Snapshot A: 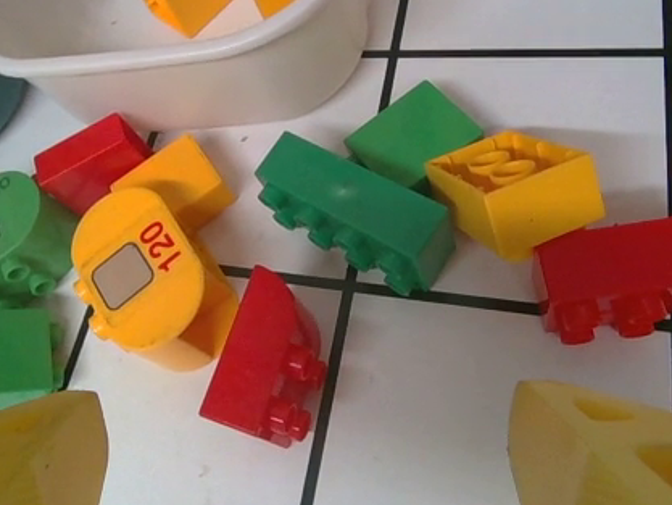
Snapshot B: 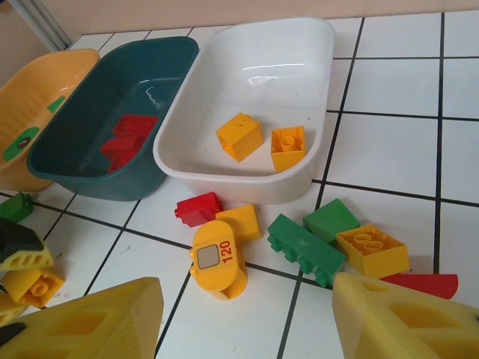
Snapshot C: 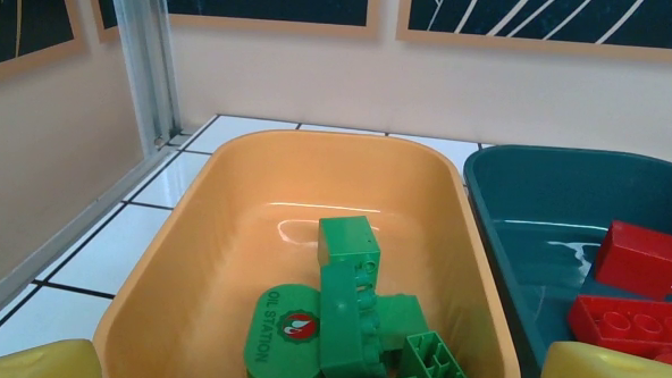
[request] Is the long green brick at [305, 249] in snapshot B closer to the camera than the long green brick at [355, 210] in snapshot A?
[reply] no
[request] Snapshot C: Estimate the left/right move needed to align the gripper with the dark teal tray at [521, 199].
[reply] 6 in right
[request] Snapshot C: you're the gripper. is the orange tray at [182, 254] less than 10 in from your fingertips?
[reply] yes
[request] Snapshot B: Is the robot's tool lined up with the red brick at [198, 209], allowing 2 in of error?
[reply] no
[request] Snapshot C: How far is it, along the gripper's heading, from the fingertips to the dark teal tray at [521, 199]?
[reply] about 9 in
